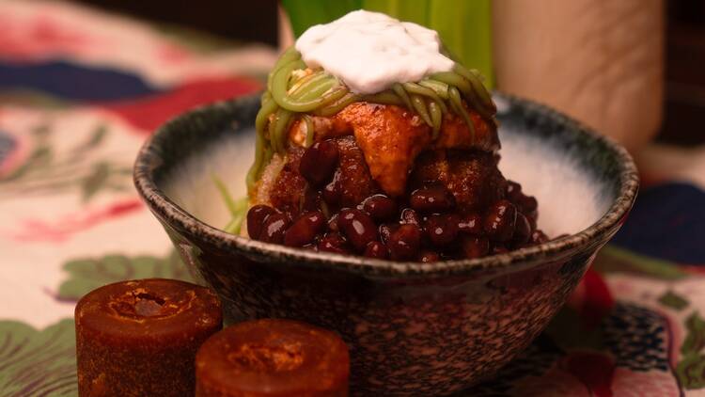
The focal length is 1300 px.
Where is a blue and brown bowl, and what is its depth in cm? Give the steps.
Location: (386, 293)
Opposite edges: (168, 233), (589, 263)
Span in the image = sqrt((589 - 168)^2 + (263 - 233)^2) = 422 px
Actual span ≈ 13.3 cm
Distance = focal length * actual span / span in the image = 1300 * 13.3 / 422 = 41.0 cm
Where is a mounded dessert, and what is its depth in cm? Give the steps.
Location: (381, 149)
Opposite edges: (268, 87), (547, 239)
Span in the image = sqrt((547 - 268)^2 + (239 - 87)^2) = 318 px
Actual span ≈ 10.6 cm
Distance = focal length * actual span / span in the image = 1300 * 10.6 / 318 = 43.3 cm
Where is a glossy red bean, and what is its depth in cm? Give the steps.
Location: (431, 199)
Opposite edges: (409, 199), (454, 199)
Span in the image = 454 - 409 = 45 px
Actual span ≈ 1.5 cm
Distance = focal length * actual span / span in the image = 1300 * 1.5 / 45 = 43.3 cm
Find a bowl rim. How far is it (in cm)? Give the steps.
Location: (389, 267)
Opposite edges: (141, 196), (622, 218)
Span in the image = sqrt((622 - 141)^2 + (218 - 196)^2) = 482 px
Actual span ≈ 14.8 cm
Distance = focal length * actual span / span in the image = 1300 * 14.8 / 482 = 39.9 cm
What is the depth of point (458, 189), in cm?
43.6
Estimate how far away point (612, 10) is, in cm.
57.8
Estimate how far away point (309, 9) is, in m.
0.54
